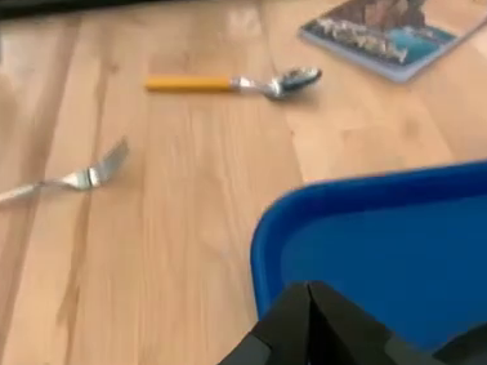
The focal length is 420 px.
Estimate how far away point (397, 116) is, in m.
0.408
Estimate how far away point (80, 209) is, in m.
0.354
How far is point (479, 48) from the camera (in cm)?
47.2
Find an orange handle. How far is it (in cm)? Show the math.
Location: (160, 83)
Opposite edges: (146, 83), (231, 83)
Size in the image = 231 - 146 = 85 px
Real size ≈ 9.3 cm
Depth = focal length × real size / size in the image = 420 × 9.3 / 85 = 46.0 cm
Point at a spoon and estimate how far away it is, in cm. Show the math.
Location: (296, 79)
Opposite edges: (160, 91), (315, 82)
Size in the image = √((315 - 160)² + (91 - 82)²) = 155 px
Real size ≈ 16.5 cm
Depth = focal length × real size / size in the image = 420 × 16.5 / 155 = 44.7 cm
